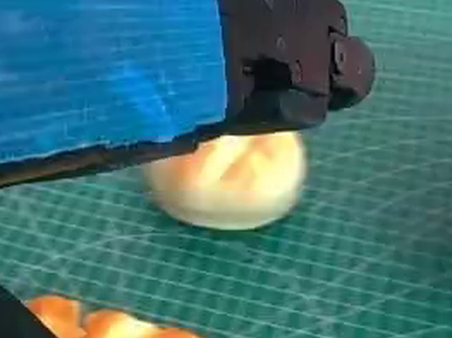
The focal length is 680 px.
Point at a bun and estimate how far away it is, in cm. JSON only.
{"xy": [224, 181], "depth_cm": 30.5}
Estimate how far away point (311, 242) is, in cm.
32.7
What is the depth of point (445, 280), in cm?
31.0
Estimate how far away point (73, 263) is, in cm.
32.4
